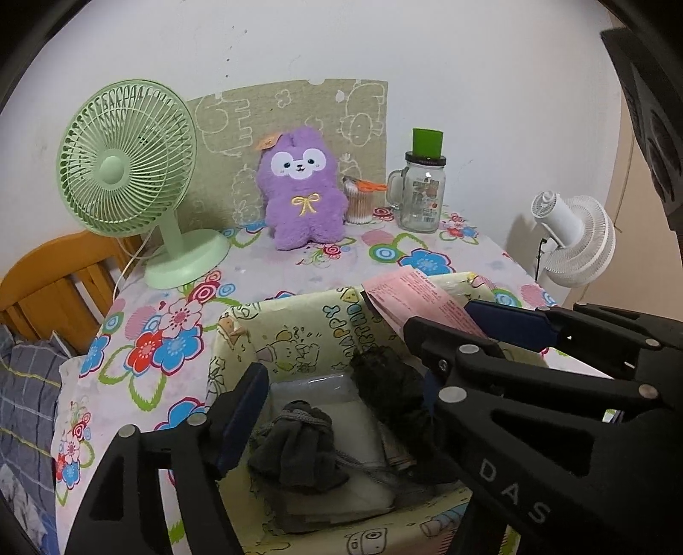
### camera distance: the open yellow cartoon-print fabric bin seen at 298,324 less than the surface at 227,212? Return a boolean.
True

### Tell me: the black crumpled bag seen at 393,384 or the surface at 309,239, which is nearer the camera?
The black crumpled bag seen at 393,384.

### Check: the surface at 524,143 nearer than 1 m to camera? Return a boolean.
True

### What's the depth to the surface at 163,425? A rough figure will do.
About 19 cm.

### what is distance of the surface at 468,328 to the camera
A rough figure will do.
About 13 cm.

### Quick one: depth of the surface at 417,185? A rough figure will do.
About 40 cm.

